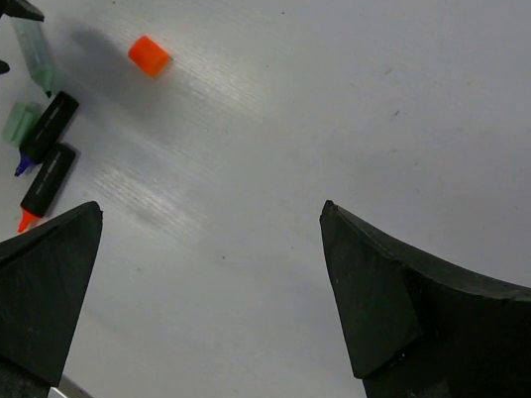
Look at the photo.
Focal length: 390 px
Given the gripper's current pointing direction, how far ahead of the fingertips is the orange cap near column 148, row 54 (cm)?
22.4
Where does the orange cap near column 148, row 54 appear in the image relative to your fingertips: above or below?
above
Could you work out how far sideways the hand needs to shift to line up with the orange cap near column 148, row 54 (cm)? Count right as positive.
-6.5
